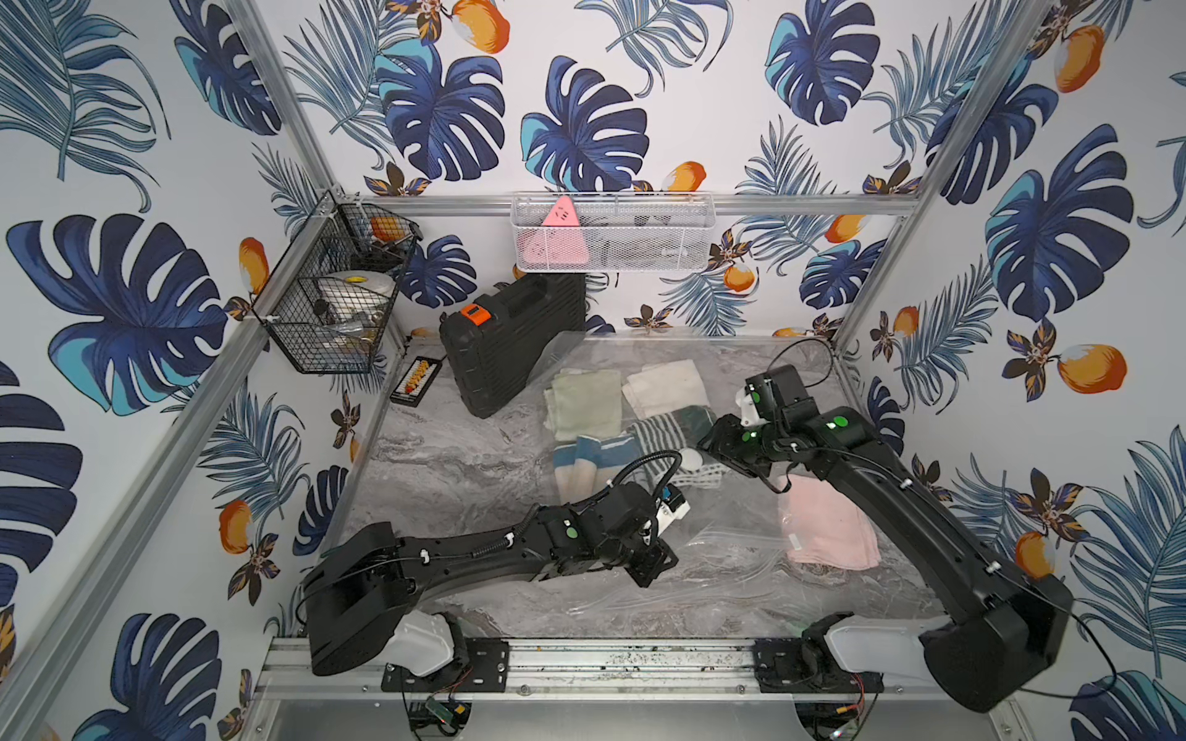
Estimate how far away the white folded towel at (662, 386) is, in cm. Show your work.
Opposite edges: (623, 394), (701, 379)
True size ≈ 19.3 cm
Size in pixels = √((701 - 623)² + (394 - 379)²) = 79 px
Focal length ≈ 460 px
Distance = focal length × true size / size in pixels = 460 × 19.3 / 79 = 112.4 cm
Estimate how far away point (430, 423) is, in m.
1.070
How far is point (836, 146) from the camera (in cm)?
88.2
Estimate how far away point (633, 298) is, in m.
1.185
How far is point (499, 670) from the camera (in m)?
0.749
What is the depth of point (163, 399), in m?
0.580
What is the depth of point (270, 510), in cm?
78.2
